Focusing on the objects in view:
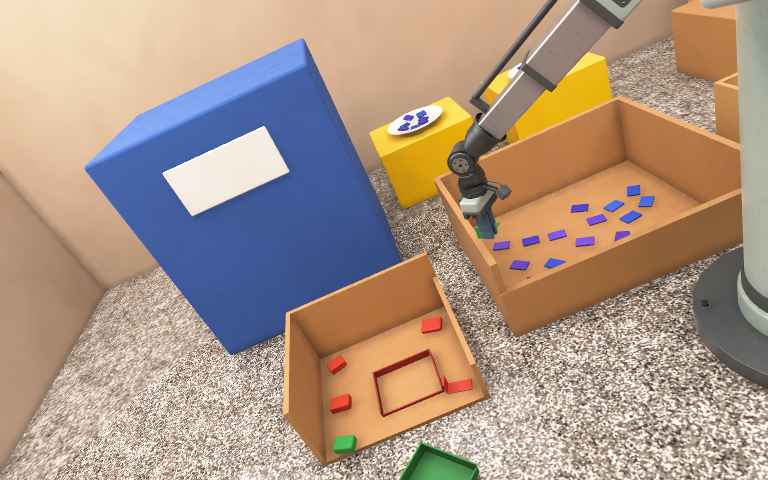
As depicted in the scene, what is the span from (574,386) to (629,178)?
89.6cm

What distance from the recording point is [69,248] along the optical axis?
8.910ft

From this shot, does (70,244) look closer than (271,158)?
No

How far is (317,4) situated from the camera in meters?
2.340

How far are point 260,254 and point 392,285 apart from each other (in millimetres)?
468

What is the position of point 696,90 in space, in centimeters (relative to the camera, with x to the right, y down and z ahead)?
(130.8, -62.6, 211.7)

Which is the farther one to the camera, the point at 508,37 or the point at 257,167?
the point at 508,37

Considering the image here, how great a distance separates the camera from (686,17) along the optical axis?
6.900 ft

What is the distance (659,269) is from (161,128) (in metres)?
1.456

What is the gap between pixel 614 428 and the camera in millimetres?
1095

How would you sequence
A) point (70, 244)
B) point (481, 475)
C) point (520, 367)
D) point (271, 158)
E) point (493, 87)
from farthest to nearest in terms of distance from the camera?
point (70, 244) → point (493, 87) → point (271, 158) → point (520, 367) → point (481, 475)

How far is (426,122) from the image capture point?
2212 mm

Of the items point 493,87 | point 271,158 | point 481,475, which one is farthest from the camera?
point 493,87

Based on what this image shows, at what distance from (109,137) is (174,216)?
121.4cm

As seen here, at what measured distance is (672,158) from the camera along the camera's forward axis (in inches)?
62.18

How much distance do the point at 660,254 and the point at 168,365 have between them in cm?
176.8

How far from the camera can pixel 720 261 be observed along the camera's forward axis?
1.288m

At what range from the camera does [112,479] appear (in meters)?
1.583

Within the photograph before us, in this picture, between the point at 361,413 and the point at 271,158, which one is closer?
the point at 361,413

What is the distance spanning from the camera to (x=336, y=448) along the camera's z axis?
1297 mm

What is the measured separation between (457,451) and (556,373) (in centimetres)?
31.4

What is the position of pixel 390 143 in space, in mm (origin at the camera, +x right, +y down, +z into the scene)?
(28, -420, 2202)

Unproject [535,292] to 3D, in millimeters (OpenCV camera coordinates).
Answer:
(402, 139, 1342)
